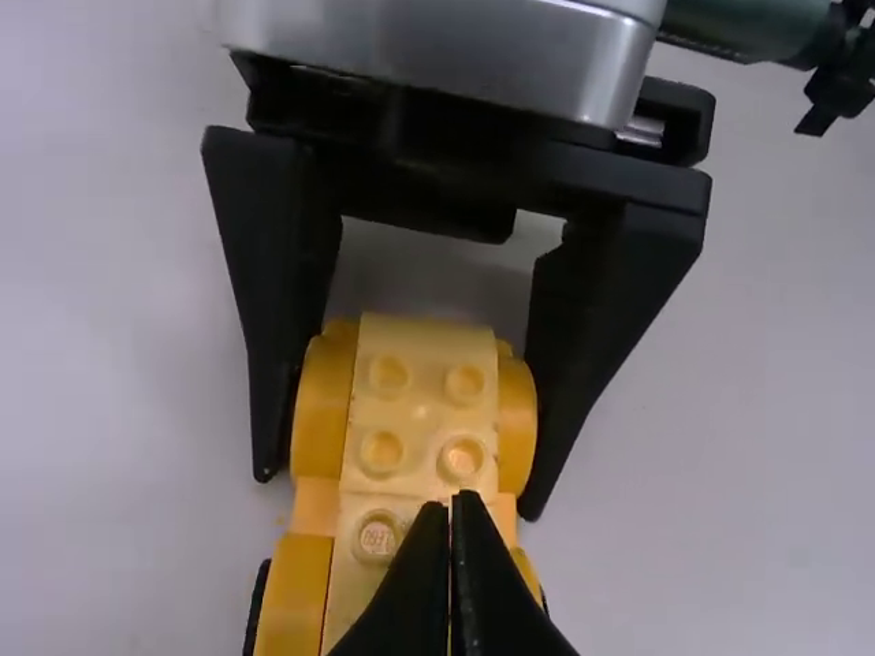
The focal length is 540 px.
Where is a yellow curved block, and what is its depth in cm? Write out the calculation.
Location: (293, 604)
Edges: (264, 593), (325, 600)
Size in the image = sqrt((325 - 264)^2 + (600 - 593)^2) = 61 px
True size: about 1.1 cm
Distance from the camera = focal length * true size / size in the image = 540 * 1.1 / 61 = 9.7 cm
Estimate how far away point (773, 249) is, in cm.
21.6
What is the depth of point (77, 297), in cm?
14.5
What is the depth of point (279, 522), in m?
0.131
